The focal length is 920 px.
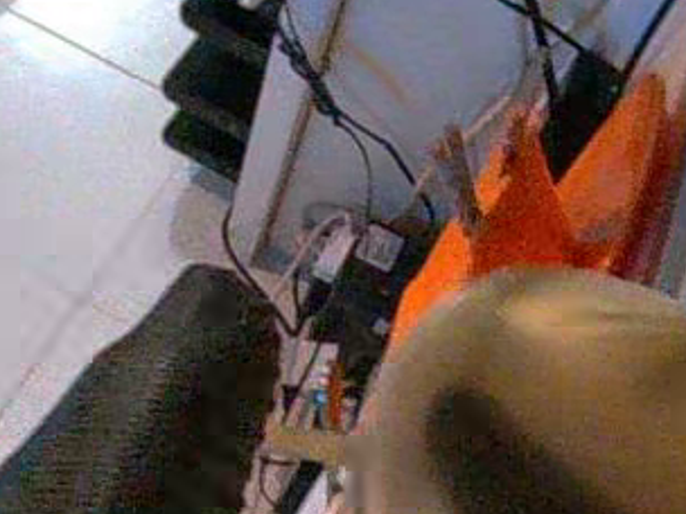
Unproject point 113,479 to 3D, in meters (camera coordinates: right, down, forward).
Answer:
(-0.016, 0.016, 0.068)

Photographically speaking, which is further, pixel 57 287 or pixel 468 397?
pixel 57 287

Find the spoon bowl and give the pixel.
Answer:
(601, 503)

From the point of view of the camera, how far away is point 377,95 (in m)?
0.71

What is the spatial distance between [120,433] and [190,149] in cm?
90.1

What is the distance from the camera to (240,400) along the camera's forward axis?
0.280ft

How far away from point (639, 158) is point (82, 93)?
801 millimetres

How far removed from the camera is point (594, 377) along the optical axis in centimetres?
8.2

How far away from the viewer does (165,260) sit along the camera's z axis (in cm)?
100.4

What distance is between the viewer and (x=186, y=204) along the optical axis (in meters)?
1.03

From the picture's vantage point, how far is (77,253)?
99.7 cm

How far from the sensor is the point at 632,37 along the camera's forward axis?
54.7 centimetres

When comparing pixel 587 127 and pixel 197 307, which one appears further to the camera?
pixel 587 127

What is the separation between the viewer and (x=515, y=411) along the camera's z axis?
0.08m

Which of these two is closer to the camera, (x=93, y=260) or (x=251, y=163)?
(x=251, y=163)

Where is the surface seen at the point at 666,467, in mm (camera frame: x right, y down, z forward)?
(28, 19, 77)

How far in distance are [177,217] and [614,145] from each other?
666 millimetres
